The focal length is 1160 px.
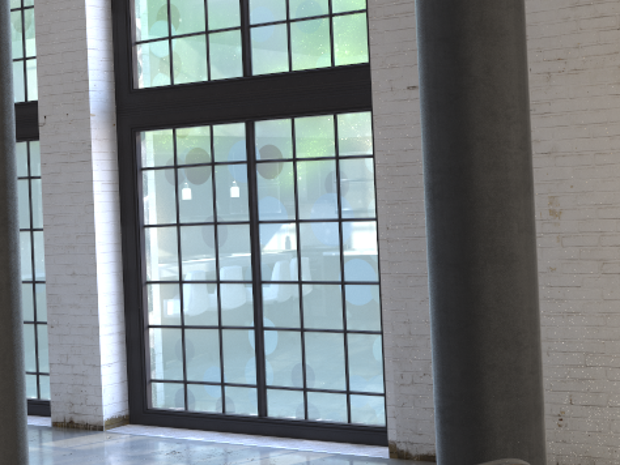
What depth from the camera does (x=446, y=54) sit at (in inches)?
208

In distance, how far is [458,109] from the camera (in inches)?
208

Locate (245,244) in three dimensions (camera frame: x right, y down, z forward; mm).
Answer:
(-453, 85, 8307)

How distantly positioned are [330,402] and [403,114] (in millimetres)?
2107

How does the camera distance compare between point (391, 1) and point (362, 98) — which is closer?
point (391, 1)

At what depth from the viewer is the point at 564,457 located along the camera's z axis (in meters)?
6.61

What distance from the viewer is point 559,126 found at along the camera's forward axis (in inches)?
256

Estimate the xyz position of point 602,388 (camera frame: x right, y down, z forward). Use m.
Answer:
(1.64, 0.88, 6.44)

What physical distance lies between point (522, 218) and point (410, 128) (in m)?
1.88

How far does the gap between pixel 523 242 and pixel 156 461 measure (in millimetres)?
3339

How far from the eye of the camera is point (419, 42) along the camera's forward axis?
17.9 ft

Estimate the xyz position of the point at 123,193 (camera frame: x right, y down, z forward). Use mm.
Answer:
(-1395, -296, 8894)

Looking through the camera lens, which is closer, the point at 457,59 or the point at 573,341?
the point at 457,59

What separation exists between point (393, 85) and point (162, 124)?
218 centimetres

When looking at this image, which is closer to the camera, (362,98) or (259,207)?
(362,98)

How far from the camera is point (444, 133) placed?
5.32 metres

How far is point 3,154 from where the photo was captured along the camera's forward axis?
2.96m

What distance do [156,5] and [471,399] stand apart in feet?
15.0

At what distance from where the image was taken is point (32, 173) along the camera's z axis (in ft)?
31.4

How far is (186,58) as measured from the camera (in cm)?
854

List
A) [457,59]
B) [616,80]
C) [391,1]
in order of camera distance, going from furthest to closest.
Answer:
[391,1] > [616,80] > [457,59]

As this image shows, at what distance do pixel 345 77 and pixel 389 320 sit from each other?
1.65 m

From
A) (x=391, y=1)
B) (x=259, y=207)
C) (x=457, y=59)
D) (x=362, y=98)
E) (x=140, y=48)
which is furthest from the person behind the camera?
(x=140, y=48)
